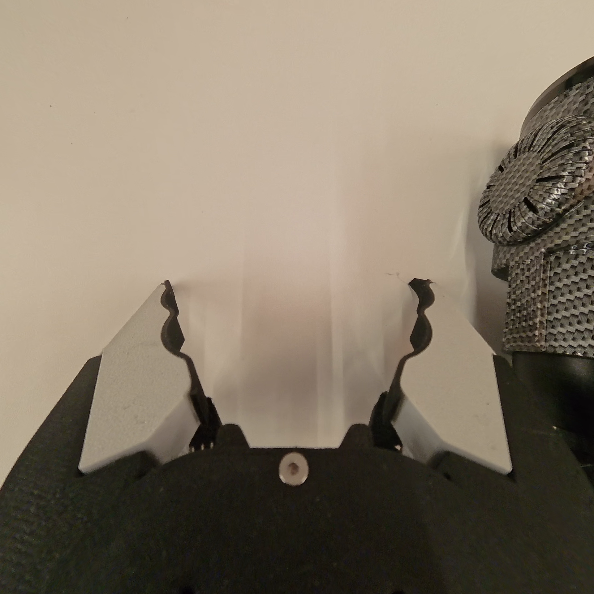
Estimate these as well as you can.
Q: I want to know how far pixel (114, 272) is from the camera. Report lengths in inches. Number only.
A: 5.8
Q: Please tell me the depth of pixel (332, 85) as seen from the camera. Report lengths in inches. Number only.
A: 6.6
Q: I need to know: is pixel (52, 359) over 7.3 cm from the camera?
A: Yes
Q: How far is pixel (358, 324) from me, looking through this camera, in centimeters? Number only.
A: 14.1
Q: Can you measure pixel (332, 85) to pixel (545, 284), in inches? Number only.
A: 6.7
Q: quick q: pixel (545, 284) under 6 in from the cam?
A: Yes
